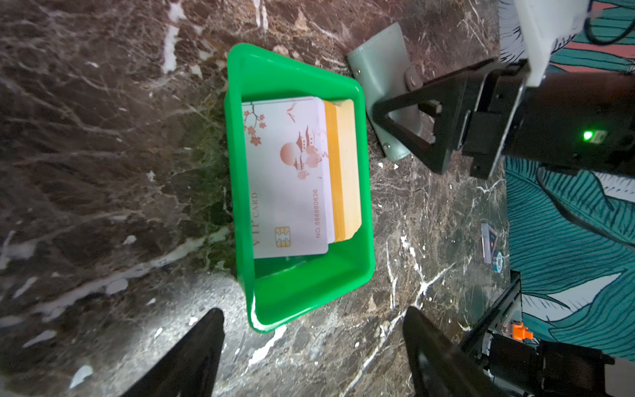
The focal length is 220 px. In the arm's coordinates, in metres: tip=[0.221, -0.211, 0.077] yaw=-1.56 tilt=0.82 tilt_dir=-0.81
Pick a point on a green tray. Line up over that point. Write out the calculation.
Green tray: pixel (309, 292)
Spot straight below the gripper: (263, 291)
Offset right in the image ≈ 0.026 m
Offset up in the image ≈ -0.004 m
Image right, in the arm's axes = (cos(yaw), sin(yaw)) = (cos(-1.56), sin(-1.56)) = (0.011, -1.000)
Image up, in the arm's axes = (-sin(yaw), cos(yaw)) = (1.000, 0.011)
Move = offset right × image right + offset up × image up = 0.026 × (0.011, -1.000) + (-0.004) × (1.000, 0.011) = (-0.004, -0.026) m
New position = tip + move = (0.221, -0.211) + (-0.004, -0.026) = (0.217, -0.237) m
Length of the move = √((-0.004)² + (-0.026)²) = 0.026 m
Lined up to begin with (within 0.02 m)? 0.026 ≥ 0.02, so no
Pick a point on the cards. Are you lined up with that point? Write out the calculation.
Cards: pixel (288, 172)
Spot straight below the gripper: (263, 291)
Offset right in the image ≈ 0.013 m
Offset up in the image ≈ 0.064 m
Image right, in the arm's axes = (cos(yaw), sin(yaw)) = (cos(-1.56), sin(-1.56)) = (0.011, -1.000)
Image up, in the arm's axes = (-sin(yaw), cos(yaw)) = (1.000, 0.011)
Move = offset right × image right + offset up × image up = 0.013 × (0.011, -1.000) + 0.064 × (1.000, 0.011) = (0.064, -0.012) m
New position = tip + move = (0.221, -0.211) + (0.064, -0.012) = (0.285, -0.223) m
Length of the move = √(0.064² + (-0.012)²) = 0.065 m
Lined up (within 0.02 m)? 0.065 ≥ 0.02, so no
